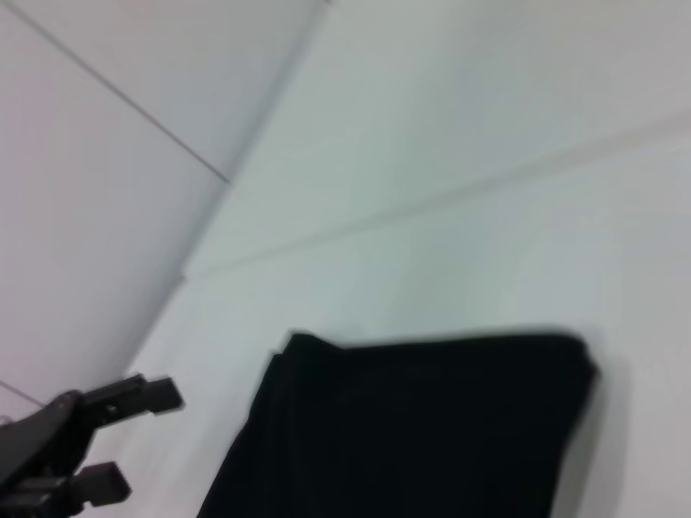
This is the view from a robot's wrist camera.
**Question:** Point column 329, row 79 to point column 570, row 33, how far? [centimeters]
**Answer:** 39

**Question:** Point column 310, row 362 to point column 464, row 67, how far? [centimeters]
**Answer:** 28

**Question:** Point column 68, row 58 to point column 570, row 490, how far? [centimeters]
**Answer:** 85

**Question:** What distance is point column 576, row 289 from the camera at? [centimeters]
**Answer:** 34

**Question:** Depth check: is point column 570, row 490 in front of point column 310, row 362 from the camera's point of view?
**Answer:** Yes.

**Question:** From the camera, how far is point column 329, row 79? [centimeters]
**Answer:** 80

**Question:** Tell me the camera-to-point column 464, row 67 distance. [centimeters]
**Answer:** 56

